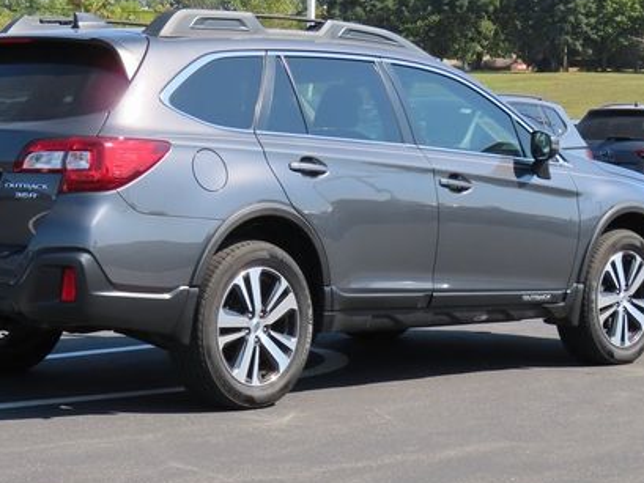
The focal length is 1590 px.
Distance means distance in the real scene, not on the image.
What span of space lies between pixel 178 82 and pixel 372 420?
1.77m

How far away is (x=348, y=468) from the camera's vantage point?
20.4ft

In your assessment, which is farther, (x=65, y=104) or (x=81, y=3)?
(x=81, y=3)

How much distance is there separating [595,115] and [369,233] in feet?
48.0

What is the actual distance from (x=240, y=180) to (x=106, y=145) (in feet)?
2.26

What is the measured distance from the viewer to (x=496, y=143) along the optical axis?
8670 millimetres

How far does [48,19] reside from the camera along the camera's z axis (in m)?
7.95

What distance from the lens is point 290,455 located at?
6406 millimetres

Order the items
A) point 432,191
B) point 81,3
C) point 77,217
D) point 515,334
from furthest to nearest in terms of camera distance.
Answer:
point 81,3
point 515,334
point 432,191
point 77,217

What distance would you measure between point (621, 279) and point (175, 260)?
3.29 m

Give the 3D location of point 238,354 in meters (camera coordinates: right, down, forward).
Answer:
(-0.38, 0.52, 7.25)

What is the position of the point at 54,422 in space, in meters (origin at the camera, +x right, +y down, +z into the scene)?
(-1.18, 0.80, 6.98)

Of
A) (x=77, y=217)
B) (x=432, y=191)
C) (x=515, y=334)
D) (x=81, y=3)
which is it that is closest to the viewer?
(x=77, y=217)

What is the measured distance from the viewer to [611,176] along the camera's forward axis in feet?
30.3

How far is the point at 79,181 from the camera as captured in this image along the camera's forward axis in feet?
22.1

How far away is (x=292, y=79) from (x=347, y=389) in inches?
63.7

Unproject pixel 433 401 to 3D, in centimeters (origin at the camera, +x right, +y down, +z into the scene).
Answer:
(54, 78, 780)

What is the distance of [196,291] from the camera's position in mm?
6969

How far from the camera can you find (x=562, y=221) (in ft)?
28.9

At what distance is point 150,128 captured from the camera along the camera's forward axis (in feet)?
22.7

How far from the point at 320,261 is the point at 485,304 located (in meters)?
1.27

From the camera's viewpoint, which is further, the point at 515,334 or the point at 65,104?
the point at 515,334
